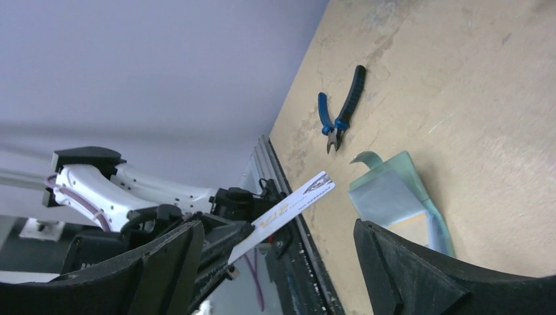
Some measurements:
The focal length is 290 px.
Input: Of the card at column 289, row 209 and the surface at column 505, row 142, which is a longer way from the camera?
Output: surface at column 505, row 142
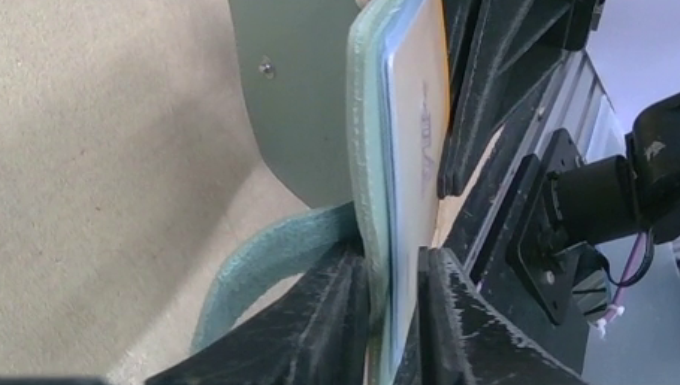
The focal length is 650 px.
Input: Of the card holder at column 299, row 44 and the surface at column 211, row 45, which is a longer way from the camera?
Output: surface at column 211, row 45
